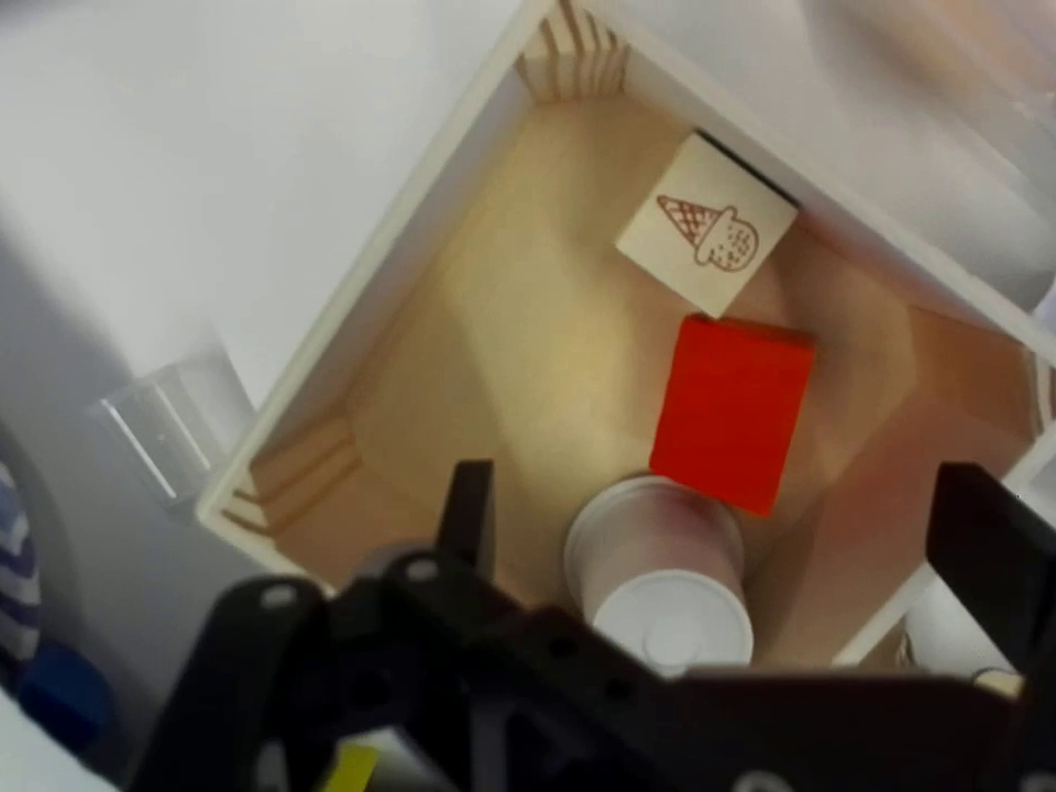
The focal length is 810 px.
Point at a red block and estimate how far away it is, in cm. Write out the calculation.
Pixel: (743, 361)
Opposite edges: (706, 493), (752, 324)
Apparent size = sqrt((752 - 706)^2 + (493 - 324)^2) = 175 px
Real size ≈ 4.3 cm
Depth = focal length * real size / apparent size = 810 * 4.3 / 175 = 19.9 cm
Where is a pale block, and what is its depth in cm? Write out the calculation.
Pixel: (713, 218)
Opposite edges: (663, 283), (746, 171)
Apparent size = sqrt((746 - 663)^2 + (283 - 171)^2) = 139 px
Real size ≈ 3.0 cm
Depth = focal length * real size / apparent size = 810 * 3.0 / 139 = 17.5 cm
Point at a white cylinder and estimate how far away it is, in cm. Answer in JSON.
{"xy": [655, 553], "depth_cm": 19.2}
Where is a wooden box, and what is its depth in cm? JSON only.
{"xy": [488, 344], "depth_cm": 22.3}
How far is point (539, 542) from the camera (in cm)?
23.4
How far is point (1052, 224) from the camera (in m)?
0.21
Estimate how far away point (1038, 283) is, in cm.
21.2
